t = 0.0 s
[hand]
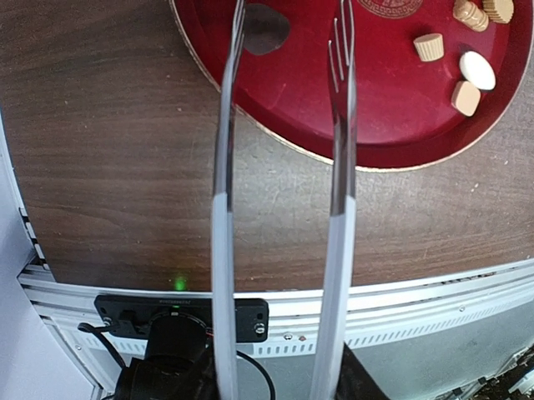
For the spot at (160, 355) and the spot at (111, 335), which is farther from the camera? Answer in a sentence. The spot at (111, 335) sits farther back.
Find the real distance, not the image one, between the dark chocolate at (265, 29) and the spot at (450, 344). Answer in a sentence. They're about 56.0 centimeters apart.
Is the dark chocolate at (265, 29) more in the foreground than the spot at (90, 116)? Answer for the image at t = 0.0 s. Yep.
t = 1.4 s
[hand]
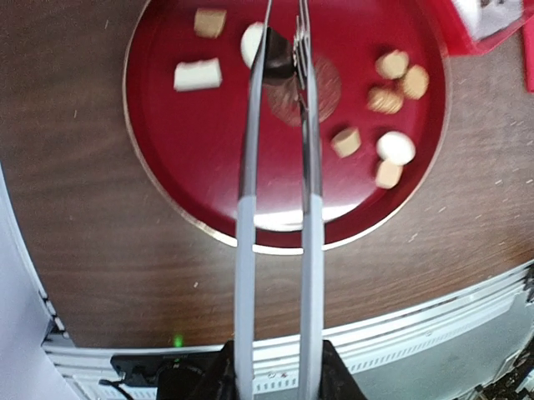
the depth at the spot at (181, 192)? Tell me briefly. Depth: 23.9 centimeters.
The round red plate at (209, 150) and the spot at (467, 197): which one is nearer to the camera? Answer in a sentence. It looks like the round red plate at (209, 150) is nearer.
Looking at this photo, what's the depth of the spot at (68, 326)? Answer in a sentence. It's 28.3 centimeters away.
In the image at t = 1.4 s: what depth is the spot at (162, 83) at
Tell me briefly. 20.9 centimeters from the camera.
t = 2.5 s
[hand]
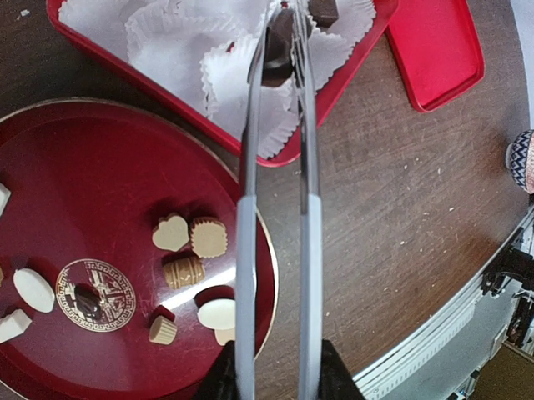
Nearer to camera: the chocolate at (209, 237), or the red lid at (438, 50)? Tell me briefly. Closer: the chocolate
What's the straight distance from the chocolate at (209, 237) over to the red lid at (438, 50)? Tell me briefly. Around 32.9 centimeters, point to point.
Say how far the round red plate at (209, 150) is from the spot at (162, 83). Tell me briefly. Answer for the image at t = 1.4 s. Estimated: 7.3 centimeters.
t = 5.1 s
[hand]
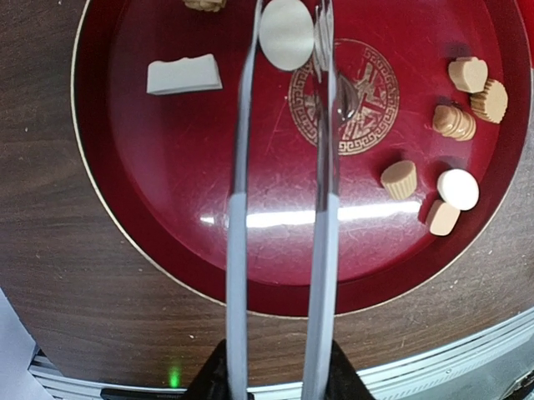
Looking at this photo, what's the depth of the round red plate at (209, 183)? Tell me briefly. About 16.7 centimeters.
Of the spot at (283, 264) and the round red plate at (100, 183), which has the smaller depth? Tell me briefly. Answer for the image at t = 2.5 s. Closer: the round red plate at (100, 183)
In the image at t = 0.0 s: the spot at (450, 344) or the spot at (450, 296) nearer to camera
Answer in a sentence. That's the spot at (450, 296).
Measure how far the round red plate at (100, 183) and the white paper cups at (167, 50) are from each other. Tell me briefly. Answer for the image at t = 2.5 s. approx 10.2 centimeters
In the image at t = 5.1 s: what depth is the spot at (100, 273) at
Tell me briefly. Roughly 18.8 centimeters from the viewpoint.
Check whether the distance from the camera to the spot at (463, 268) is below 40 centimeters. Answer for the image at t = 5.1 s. Yep.
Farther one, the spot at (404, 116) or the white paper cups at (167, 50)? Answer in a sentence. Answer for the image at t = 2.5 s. The more distant is the spot at (404, 116).
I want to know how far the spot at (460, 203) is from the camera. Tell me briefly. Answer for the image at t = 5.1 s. Approximately 17.4 centimeters.
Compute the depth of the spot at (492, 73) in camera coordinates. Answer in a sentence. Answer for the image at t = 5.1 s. I'd say 15.1 centimeters.
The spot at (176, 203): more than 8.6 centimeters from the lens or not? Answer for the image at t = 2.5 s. Yep.
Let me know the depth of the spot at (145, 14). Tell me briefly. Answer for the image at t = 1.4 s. Approximately 16.5 centimeters.
